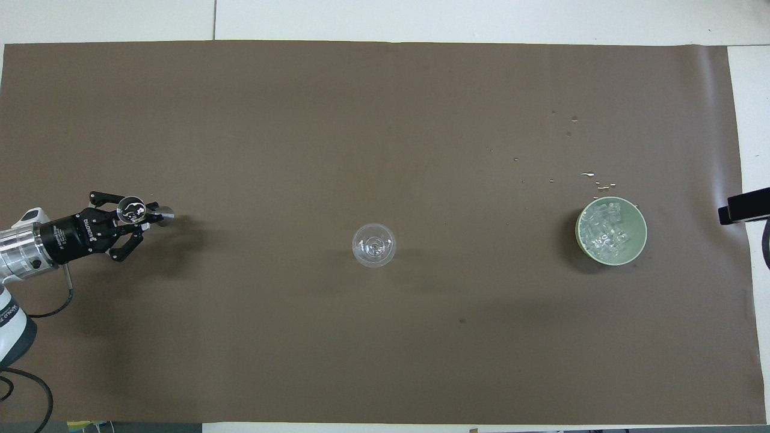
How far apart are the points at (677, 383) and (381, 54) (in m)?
0.90
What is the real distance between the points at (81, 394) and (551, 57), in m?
1.19
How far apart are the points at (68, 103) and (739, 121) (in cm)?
143.7
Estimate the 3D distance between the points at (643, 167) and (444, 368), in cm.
59.5
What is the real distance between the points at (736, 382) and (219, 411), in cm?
102.3
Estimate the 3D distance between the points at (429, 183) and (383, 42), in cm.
32.5
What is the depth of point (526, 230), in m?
0.85
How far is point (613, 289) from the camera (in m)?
0.84
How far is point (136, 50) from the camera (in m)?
0.90
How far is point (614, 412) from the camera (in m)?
0.81
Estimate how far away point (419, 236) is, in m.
0.85
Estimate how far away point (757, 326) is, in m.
0.83
